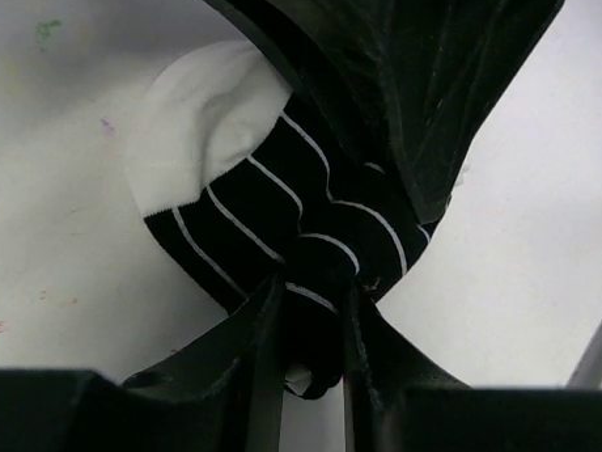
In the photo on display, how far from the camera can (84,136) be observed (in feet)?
0.471

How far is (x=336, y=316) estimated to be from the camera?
0.355 ft

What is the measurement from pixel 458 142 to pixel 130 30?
103 millimetres

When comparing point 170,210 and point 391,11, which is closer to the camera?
point 391,11

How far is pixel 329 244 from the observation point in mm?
142

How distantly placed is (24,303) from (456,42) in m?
0.123

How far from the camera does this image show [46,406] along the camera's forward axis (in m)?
0.034

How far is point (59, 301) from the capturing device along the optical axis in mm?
133

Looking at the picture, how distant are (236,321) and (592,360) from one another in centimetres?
19.5

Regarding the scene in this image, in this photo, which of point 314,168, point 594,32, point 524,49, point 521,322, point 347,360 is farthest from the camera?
point 594,32

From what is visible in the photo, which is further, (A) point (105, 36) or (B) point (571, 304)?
(B) point (571, 304)

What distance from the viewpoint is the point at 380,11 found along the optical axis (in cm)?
9.2

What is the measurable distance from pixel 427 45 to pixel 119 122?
0.288ft

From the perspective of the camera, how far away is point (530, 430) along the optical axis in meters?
0.031

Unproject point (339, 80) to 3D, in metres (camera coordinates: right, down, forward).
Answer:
(0.011, -0.040, 0.142)

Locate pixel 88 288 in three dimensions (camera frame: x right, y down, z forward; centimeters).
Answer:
(-5.5, 1.6, 13.7)

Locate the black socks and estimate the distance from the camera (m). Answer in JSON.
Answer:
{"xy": [313, 223], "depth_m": 0.149}

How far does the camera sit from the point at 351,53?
101mm
